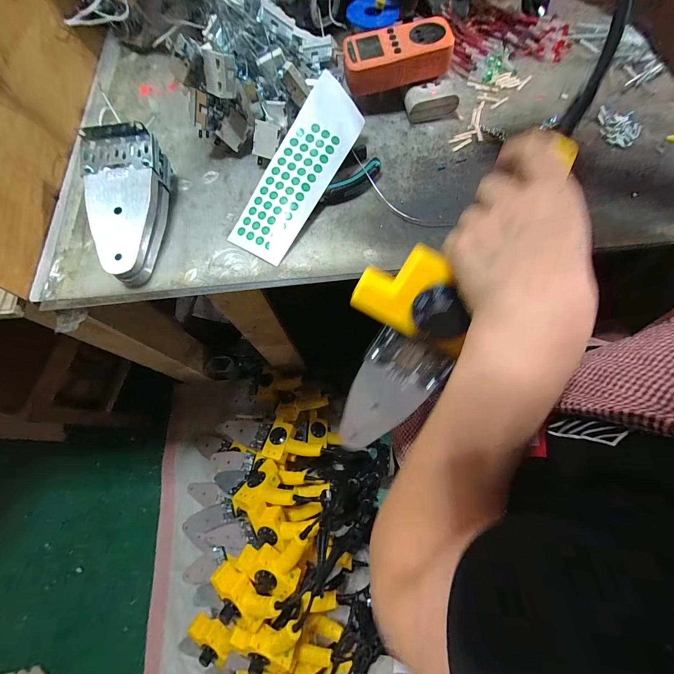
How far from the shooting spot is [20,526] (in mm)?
955

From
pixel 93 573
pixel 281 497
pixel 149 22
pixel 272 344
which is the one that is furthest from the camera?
pixel 93 573

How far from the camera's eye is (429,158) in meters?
0.374

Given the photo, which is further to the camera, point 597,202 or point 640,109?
point 640,109

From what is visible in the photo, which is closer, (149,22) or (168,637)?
(149,22)

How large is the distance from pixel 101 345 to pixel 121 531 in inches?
26.27

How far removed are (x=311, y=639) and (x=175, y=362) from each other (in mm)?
792

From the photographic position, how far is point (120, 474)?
988mm

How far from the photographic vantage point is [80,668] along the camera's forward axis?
2.719 feet

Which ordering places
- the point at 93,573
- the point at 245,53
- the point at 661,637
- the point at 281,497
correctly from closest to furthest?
the point at 661,637, the point at 245,53, the point at 281,497, the point at 93,573

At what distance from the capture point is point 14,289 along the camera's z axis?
305mm

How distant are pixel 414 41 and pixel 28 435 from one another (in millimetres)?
1384

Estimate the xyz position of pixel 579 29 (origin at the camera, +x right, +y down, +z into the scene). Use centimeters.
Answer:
(35.8, -45.4, 44.3)

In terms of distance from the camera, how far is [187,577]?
0.840 metres

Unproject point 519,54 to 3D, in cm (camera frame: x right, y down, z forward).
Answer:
(26.4, -41.0, 43.5)

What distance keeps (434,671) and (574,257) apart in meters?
0.228

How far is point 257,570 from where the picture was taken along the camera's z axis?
61.6cm

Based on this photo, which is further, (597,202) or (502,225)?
(597,202)

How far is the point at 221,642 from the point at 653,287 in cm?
105.9

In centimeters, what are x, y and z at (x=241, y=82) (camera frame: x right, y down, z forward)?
(-10.4, -27.6, 32.5)

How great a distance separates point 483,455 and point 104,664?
1.297 m

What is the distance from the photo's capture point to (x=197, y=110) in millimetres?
336

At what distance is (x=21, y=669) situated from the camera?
0.825 metres
